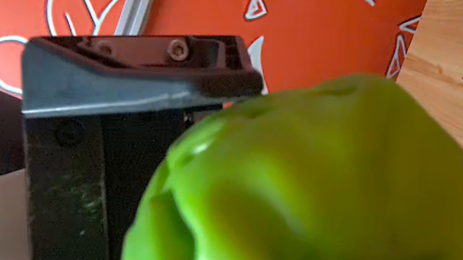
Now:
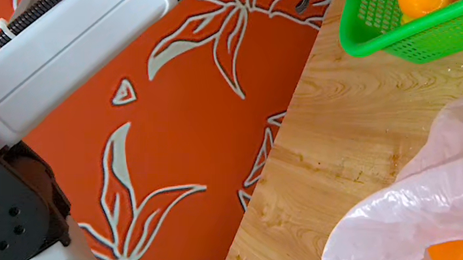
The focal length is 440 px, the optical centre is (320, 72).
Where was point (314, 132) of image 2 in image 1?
[457, 43]
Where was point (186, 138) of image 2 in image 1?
[318, 49]
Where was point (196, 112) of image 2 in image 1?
[326, 22]
